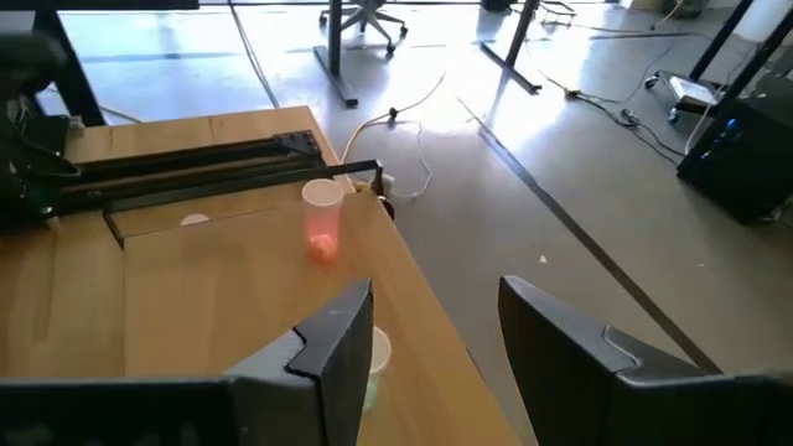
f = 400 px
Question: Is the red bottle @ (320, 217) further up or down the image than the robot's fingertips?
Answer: up

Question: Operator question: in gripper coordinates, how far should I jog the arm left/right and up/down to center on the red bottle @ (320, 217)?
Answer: left by 67 mm, then down by 36 mm

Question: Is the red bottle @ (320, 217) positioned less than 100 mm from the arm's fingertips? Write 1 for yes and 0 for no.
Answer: 0

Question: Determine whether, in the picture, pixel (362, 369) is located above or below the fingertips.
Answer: below

